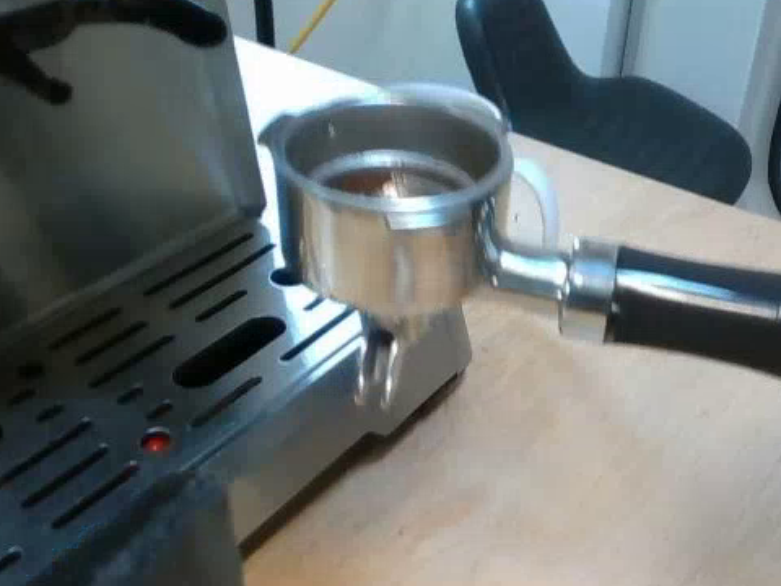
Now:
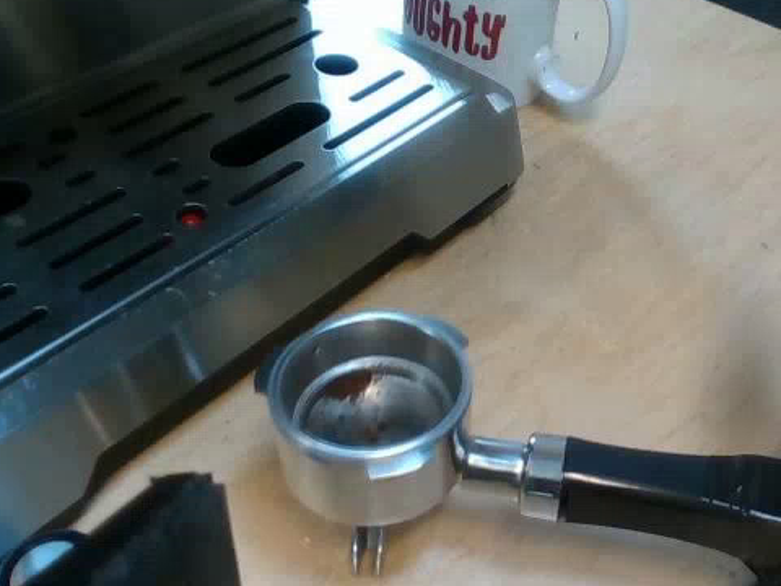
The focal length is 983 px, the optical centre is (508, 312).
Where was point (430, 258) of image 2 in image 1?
[387, 451]
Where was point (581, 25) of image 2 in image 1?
[520, 207]
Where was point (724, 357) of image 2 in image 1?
[674, 527]
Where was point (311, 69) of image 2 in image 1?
[267, 283]
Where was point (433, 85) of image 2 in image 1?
hidden
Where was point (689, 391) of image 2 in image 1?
[642, 566]
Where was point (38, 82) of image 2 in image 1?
[8, 320]
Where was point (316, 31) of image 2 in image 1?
[270, 245]
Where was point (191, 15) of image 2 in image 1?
[152, 241]
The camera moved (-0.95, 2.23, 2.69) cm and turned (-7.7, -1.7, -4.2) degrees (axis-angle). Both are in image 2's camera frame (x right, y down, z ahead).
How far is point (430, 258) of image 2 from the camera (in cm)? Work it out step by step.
In image 1: (387, 451)
Lens distortion: small
Without the rotation = (387, 451) rotated by (7.7, 1.7, 4.2) degrees = (413, 310)
Shift in y = 310 - 258 = 52 px
Pixels from centre = 310 - 312 = -2 px
Depth = (focal length * move down - pixels from centre * move ahead) / shift = (983 * 2.23 - (-2) * 2.69) / 52 = (2192.09 - (-5.38)) / 52 = 2197.47 / 52 = 42.3 cm
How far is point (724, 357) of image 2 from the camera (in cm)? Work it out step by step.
In image 1: (674, 527)
Lens distortion: small
Without the rotation = (674, 527) rotated by (7.7, 1.7, 4.2) degrees = (689, 405)
Shift in y = 405 - 357 = 48 px
Pixels from centre = 405 - 312 = 93 px
Depth = (focal length * move down - pixels from centre * move ahead) / shift = (983 * 2.23 - 93 * 2.69) / 48 = (2192.09 - 250.17) / 48 = 1941.92 / 48 = 40.5 cm
